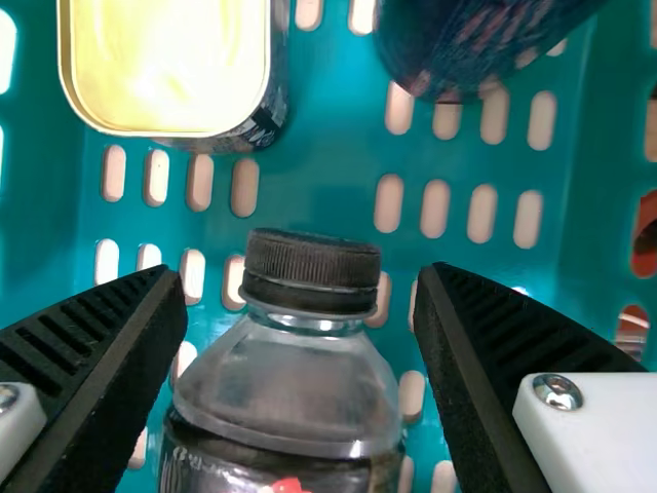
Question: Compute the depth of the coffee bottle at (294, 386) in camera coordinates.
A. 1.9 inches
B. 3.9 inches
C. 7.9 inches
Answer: B.

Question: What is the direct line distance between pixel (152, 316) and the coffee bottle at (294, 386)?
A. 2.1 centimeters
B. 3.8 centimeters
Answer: B.

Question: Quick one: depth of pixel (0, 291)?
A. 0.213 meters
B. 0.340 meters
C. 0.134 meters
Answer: C.

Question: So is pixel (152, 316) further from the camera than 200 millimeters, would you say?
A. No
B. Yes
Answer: A.

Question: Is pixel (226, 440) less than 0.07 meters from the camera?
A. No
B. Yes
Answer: A.

